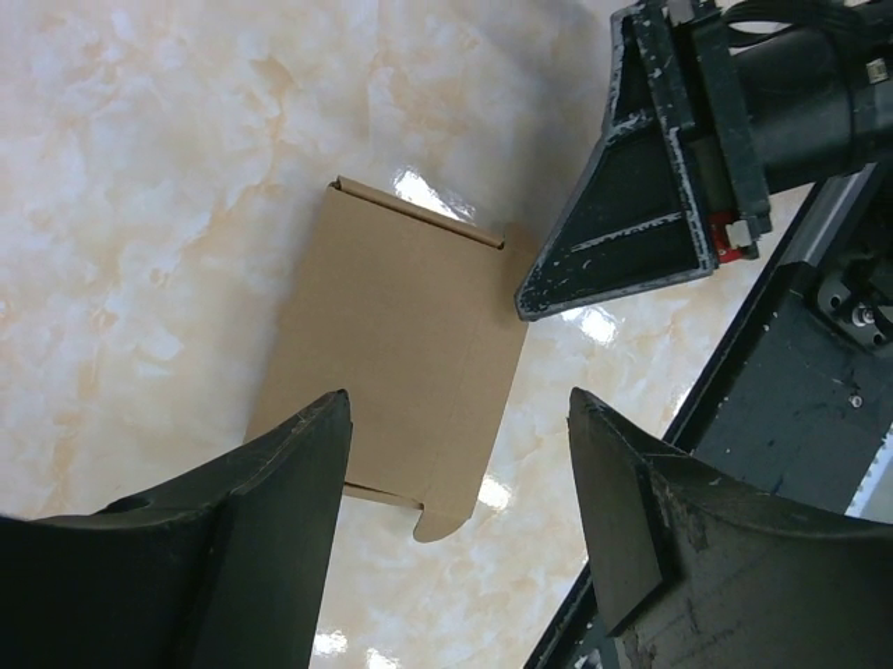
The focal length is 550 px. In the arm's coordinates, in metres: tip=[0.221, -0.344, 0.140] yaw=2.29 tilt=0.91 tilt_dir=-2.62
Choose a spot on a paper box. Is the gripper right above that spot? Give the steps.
Paper box: at (398, 356)
Where the gripper would land: (403, 381)
Gap right in the picture: about -0.002 m
Gap up in the picture: about 0.011 m
Picture right, in the arm's axes = (cos(yaw), sin(yaw)) = (cos(2.29), sin(2.29)) = (-0.659, 0.752)
Picture up, in the arm's axes = (-sin(yaw), cos(yaw)) = (-0.752, -0.659)
Move = gap right * picture right + gap up * picture up = -0.002 * (-0.659, 0.752) + 0.011 * (-0.752, -0.659) = (-0.007, -0.009) m
New position = tip + move = (0.221, -0.344) + (-0.007, -0.009) = (0.214, -0.353) m
Length of the move = sqrt((-0.007)^2 + (-0.009)^2) = 0.011 m
Lined up (within 0.02 m)? 0.011 < 0.02, so yes
